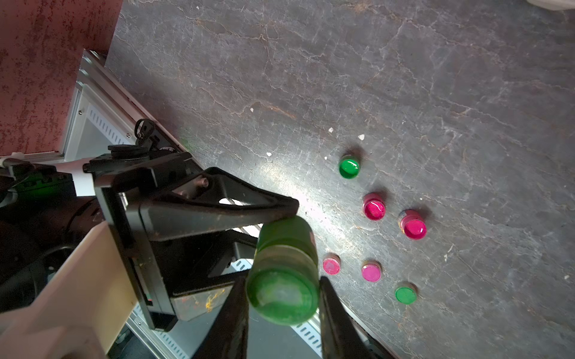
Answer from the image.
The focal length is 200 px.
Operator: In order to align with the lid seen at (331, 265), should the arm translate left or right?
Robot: right
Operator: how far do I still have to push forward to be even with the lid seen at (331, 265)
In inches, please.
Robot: 7.8
